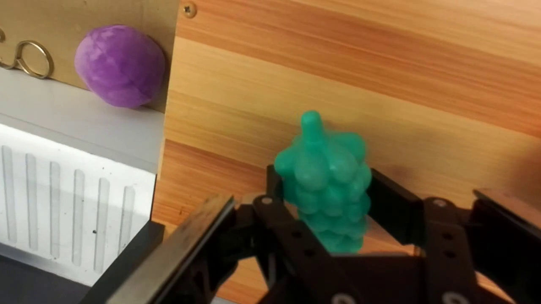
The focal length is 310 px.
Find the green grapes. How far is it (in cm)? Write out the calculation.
Location: (329, 182)
Edges: (283, 180), (369, 183)
Apparent size = sqrt((369 - 283)^2 + (183 - 180)^2) = 86 px
Actual size: about 4.0 cm
Depth = focal length * actual size / apparent size = 310 * 4.0 / 86 = 14.4 cm
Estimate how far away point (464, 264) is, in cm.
8.2
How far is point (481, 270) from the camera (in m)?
0.12
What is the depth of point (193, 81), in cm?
17.3
